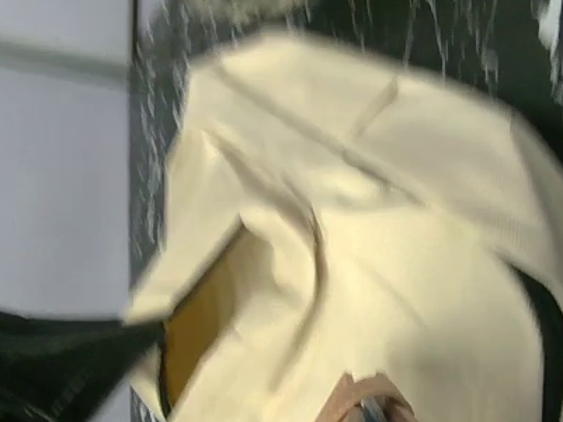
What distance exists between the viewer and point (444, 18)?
0.308 meters

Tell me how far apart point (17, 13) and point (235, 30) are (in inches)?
17.06

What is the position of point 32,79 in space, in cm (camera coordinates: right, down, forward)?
(-35.5, -18.8, 79.5)

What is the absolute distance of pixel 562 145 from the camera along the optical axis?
257 millimetres

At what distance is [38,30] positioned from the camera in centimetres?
78.9

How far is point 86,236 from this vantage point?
0.861 metres

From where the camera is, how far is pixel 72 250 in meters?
0.852

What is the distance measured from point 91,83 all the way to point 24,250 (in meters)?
0.271

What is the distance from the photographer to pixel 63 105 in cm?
81.9

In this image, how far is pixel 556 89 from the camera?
257mm

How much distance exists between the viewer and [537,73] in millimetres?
265

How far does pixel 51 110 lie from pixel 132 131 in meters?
0.128

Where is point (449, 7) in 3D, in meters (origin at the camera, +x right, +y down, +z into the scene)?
(0.089, -0.107, 0.304)

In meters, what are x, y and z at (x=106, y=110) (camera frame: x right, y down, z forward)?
(-0.268, -0.153, 0.850)

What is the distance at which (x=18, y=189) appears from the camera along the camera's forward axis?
80.0cm

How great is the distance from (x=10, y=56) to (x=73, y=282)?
0.342 m

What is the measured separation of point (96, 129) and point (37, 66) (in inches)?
4.60
